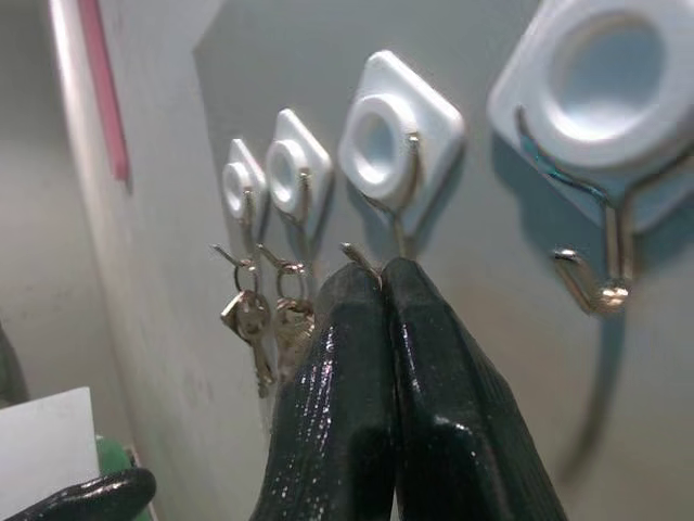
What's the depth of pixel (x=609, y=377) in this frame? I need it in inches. 3.2 inches.
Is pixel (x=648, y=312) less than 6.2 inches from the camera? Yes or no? Yes.
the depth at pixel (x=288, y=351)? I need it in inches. 7.2 inches.
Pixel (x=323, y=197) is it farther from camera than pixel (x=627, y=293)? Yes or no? Yes.
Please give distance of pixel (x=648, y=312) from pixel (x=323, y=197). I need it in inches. 4.3 inches.
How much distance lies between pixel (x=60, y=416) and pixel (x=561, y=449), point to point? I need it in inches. 39.6 inches.
